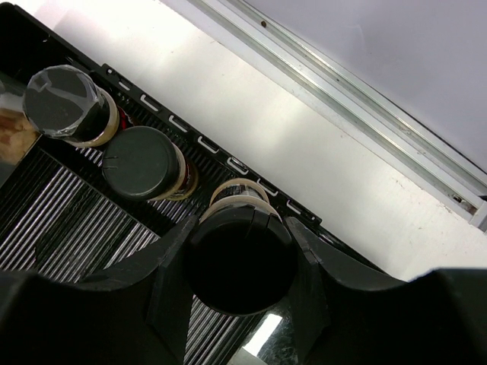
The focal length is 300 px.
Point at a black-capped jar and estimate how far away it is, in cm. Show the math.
Location: (144, 167)
Edge pixels: (122, 196), (173, 144)
Size in pixels = sqrt((173 - 122)^2 + (196 - 144)^2) = 73 px
Actual size: about 3.8 cm
Depth = focal length * actual size / size in pixels = 300 * 3.8 / 73 = 15.6 cm
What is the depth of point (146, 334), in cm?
7.0
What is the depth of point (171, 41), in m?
0.28
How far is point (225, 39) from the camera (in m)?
0.29
